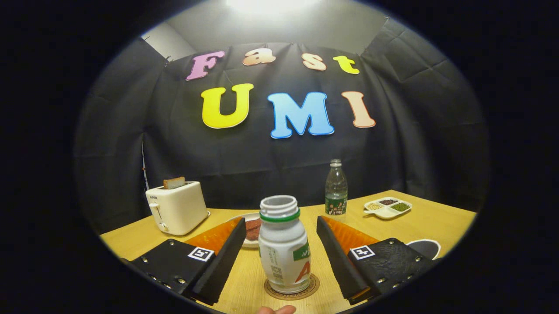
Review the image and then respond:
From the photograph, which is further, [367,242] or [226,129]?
[226,129]

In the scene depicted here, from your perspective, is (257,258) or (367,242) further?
(257,258)

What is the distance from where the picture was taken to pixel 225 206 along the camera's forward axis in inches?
26.56

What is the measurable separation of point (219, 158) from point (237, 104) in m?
0.351

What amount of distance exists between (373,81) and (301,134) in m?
0.759

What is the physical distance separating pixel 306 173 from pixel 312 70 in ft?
2.475

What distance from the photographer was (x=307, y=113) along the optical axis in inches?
28.63

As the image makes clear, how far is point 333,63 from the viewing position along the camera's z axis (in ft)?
2.453

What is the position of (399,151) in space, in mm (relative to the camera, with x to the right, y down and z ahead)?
(725, -80, 685)

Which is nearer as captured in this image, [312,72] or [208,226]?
[208,226]

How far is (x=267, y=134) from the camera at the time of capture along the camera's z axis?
70.6 cm

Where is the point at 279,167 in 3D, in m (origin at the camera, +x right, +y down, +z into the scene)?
(-0.024, 0.029, 0.705)

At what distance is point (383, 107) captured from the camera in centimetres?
71.1

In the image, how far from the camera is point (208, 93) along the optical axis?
674 millimetres

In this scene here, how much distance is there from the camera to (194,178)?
65.3 cm

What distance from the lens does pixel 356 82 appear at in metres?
0.750

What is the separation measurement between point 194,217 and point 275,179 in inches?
17.26

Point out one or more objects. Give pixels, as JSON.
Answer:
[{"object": "coaster", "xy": [291, 296]}, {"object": "wooden counter", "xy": [437, 217]}]
